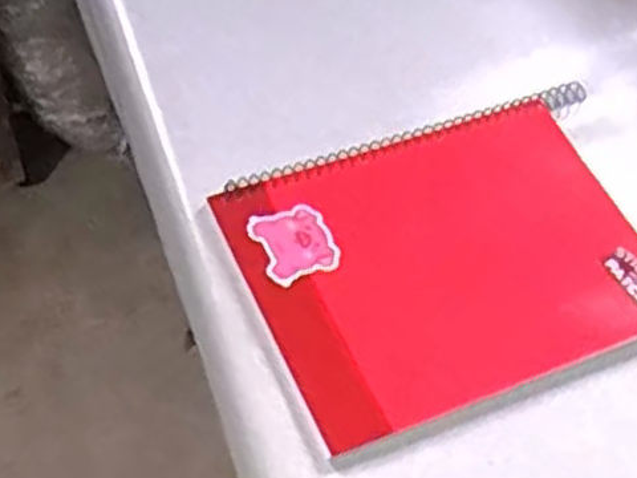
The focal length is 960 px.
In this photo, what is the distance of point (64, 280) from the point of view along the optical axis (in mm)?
1355

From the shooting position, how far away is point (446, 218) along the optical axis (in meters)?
0.480

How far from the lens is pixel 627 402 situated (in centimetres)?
44.2

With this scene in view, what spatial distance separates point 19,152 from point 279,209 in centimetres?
104.8

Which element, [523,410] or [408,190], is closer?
[523,410]

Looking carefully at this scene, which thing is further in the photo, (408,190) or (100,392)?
(100,392)

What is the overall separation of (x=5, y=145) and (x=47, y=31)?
0.239 m

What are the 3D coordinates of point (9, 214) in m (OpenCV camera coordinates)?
(-0.456, -0.036, 1.406)

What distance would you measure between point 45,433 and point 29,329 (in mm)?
153

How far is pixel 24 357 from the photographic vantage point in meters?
1.285

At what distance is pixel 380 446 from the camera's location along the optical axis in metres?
0.411

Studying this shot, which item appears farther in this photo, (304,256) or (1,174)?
(1,174)

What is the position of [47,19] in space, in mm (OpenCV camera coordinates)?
(-359, -291, 1259)

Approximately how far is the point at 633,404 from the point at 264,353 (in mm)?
170

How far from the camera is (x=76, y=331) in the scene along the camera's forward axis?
4.327ft

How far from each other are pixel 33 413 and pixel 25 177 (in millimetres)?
379

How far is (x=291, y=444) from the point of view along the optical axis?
0.408 meters

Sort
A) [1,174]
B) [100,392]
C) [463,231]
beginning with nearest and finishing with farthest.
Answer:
1. [463,231]
2. [100,392]
3. [1,174]

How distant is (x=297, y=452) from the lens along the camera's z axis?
0.406 metres

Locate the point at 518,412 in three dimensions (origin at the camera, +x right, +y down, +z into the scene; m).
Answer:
(0.089, 0.077, 0.430)

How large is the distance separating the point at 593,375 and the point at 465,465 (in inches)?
3.13

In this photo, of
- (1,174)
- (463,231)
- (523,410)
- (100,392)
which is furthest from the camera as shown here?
(1,174)

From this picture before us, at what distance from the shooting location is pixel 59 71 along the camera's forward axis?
1328 millimetres
